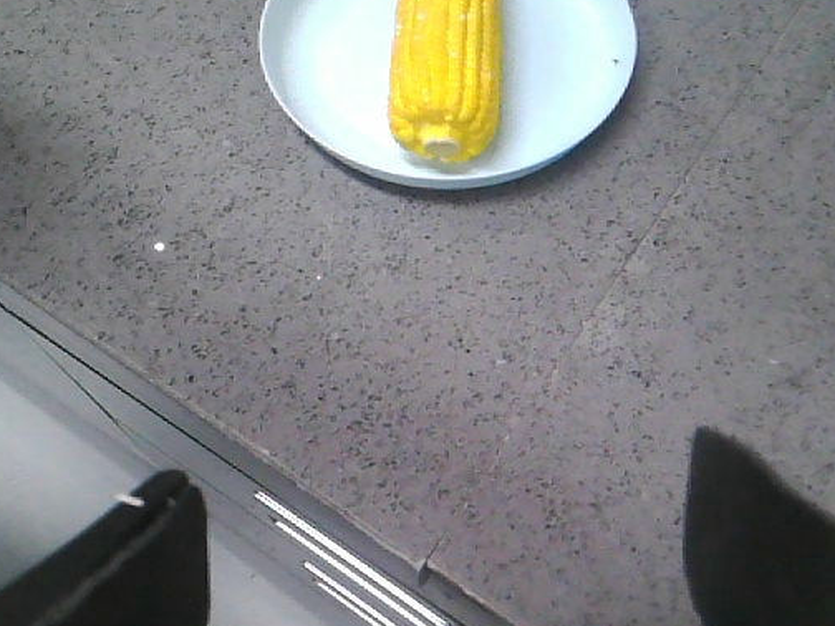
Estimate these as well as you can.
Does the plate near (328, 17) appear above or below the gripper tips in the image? above
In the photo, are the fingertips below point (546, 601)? no
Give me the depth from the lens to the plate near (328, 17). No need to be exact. 43 centimetres
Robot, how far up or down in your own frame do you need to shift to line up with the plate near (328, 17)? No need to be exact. 6 centimetres up
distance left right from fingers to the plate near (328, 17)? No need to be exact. 6 centimetres to the left
